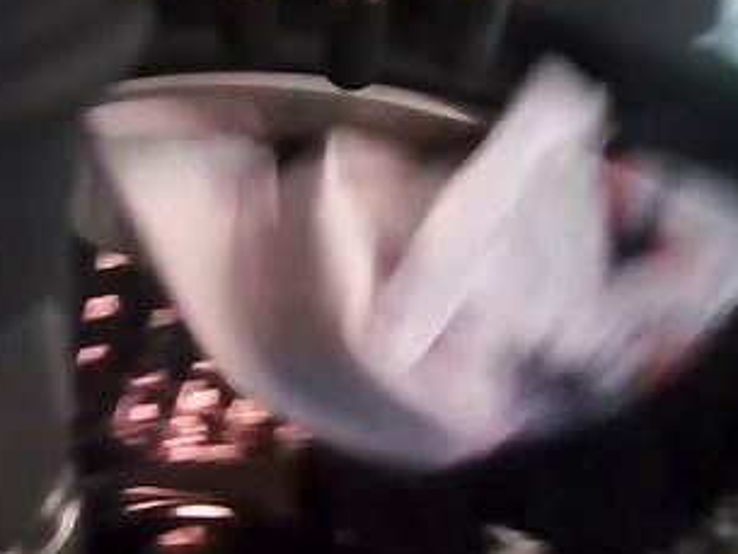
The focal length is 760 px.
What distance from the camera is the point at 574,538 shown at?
6.90 inches

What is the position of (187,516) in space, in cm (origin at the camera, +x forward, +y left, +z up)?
(17.3, 4.2, -5.5)

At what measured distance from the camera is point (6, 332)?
91mm

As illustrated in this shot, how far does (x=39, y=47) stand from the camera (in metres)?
0.062

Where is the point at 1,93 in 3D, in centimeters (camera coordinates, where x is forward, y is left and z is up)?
(6.2, 3.2, 1.6)

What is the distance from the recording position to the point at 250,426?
0.590 ft

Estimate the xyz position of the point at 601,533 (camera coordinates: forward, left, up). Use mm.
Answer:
(175, -49, -55)

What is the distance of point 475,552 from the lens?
17.7cm

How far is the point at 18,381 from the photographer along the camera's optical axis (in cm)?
9.9

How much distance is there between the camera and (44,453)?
114 millimetres

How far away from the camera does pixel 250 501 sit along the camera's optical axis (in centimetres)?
17.6

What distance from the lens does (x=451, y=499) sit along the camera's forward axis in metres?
0.178
